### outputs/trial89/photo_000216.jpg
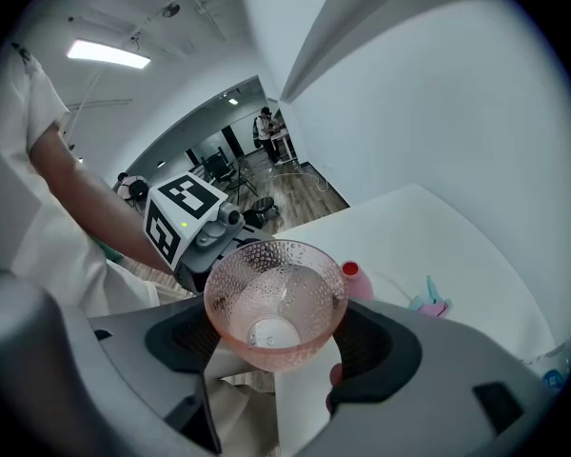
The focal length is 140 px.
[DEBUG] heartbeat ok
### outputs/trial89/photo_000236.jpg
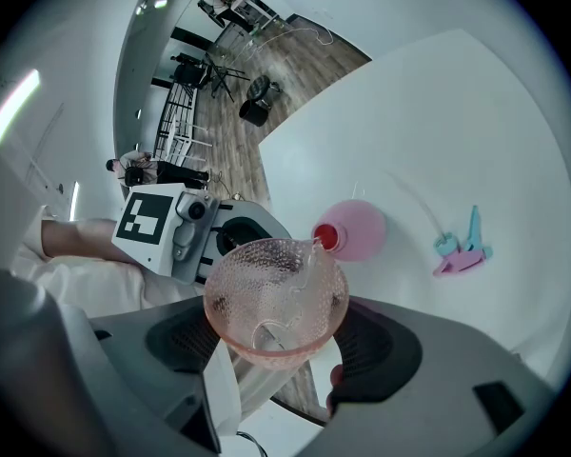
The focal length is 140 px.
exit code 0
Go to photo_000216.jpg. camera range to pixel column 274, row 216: 2.08 metres
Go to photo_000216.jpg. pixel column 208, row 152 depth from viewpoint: 4.23 metres
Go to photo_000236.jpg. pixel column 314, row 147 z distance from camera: 0.28 metres
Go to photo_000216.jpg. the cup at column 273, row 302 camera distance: 0.10 metres
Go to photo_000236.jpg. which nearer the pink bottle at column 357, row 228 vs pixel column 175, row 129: The pink bottle at column 357, row 228
